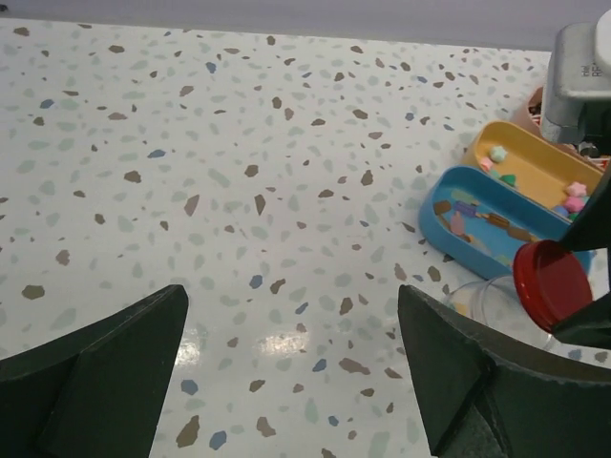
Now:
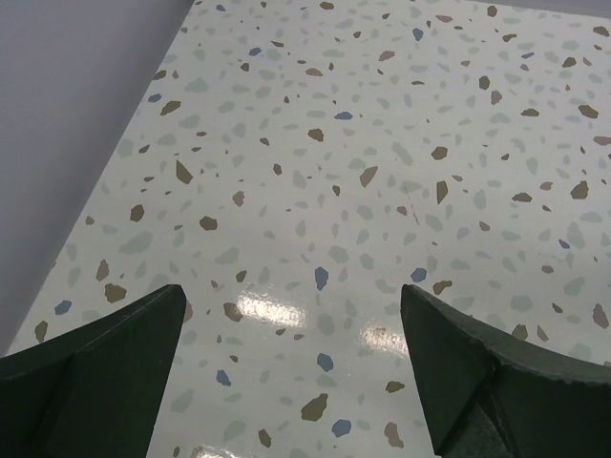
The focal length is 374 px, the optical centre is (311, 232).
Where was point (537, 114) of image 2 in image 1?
[324, 122]
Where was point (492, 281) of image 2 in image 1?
[317, 269]
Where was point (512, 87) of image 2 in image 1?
[299, 103]
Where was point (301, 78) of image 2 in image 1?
[105, 124]
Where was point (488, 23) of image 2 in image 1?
[270, 51]
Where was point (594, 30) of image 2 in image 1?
[351, 49]
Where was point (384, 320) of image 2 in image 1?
[234, 330]
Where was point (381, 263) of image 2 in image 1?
[221, 281]
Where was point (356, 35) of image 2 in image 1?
[153, 75]
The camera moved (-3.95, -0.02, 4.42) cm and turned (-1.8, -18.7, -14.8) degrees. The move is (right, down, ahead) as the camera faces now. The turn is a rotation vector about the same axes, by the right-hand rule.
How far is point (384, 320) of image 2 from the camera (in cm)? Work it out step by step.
Match in image 1: (234, 330)
Lens distortion: small
Corrected for the turn = (234, 330) rotated by (1.8, 18.7, 14.8) degrees = (336, 309)
Disparity in x = 336 − 384 = -48 px
Pixels from centre = 336 − 311 = 25 px
Depth = (focal length × move right − pixels from centre × move ahead) ÷ disparity = (374 × (-3.95) − 25 × 4.42) ÷ (-48) = (-1477.3 − 110.5) ÷ (-48) = -1587.8 ÷ (-48) = 33.1 cm
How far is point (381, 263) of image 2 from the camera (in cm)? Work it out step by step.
Match in image 1: (221, 281)
Lens distortion: small
Corrected for the turn = (221, 281) rotated by (1.8, 18.7, 14.8) degrees = (336, 260)
Disparity in x = 336 − 381 = -45 px
Pixels from centre = 336 − 311 = 25 px
Depth = (focal length × move right − pixels from centre × move ahead) ÷ disparity = (374 × (-3.95) − 25 × 4.42) ÷ (-45) = (-1477.3 − 110.5) ÷ (-45) = -1587.8 ÷ (-45) = 35.3 cm
